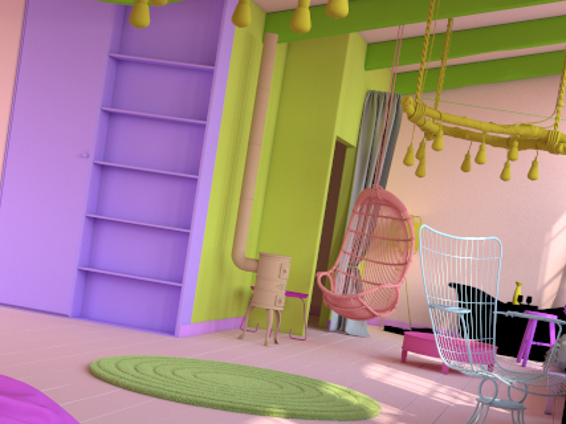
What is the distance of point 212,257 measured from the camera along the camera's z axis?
1081 centimetres

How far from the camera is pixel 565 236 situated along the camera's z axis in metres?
14.7

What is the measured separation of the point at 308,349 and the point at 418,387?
1.91 metres

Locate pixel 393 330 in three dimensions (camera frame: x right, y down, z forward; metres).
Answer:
(1.36, 1.47, 14.47)

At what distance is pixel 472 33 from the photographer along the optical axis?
508 inches

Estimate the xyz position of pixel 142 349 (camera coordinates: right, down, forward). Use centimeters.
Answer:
(-108, 105, 898)

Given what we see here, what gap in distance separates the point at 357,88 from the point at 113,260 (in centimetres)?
381

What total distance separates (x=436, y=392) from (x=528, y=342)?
12.4ft

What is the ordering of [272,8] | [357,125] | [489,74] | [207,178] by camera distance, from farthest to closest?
[489,74] > [357,125] > [272,8] > [207,178]

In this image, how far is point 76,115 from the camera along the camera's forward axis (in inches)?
411

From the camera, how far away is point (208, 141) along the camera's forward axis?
1021 centimetres

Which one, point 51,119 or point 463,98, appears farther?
point 463,98

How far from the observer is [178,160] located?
1046cm

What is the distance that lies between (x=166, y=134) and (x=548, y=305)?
251 inches

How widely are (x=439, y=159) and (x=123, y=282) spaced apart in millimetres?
5890

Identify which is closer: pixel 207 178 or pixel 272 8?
pixel 207 178

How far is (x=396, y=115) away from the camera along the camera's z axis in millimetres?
13433

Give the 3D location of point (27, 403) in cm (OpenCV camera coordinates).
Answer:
(-83, 62, 378)

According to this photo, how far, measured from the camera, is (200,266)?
10.5m

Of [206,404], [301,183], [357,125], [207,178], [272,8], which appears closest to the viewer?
[206,404]

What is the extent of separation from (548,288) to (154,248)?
20.4 feet

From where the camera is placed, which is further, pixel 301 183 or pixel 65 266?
pixel 301 183

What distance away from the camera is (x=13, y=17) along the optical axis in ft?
34.9
